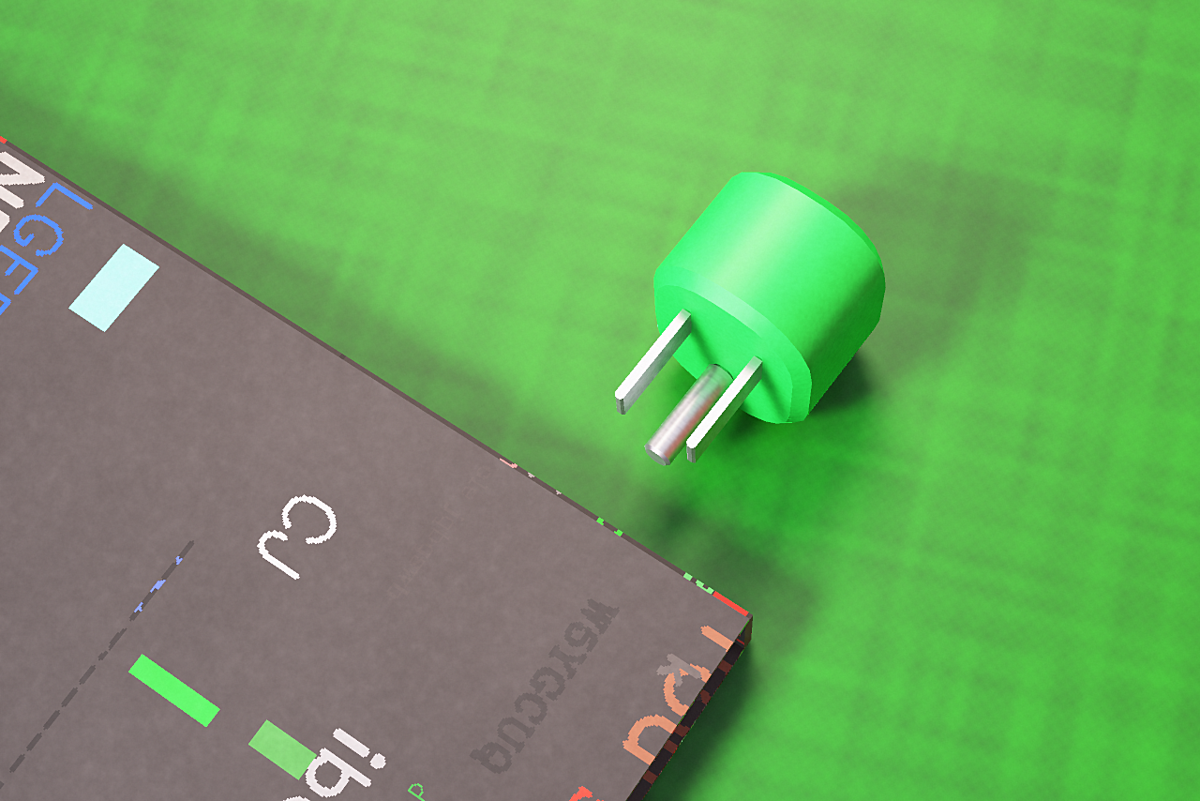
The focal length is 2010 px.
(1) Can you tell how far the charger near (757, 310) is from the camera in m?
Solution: about 0.280 metres
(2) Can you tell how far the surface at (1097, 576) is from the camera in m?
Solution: about 0.300 metres
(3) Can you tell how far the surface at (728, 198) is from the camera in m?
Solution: about 0.291 metres
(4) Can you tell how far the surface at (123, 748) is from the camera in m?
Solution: about 0.283 metres
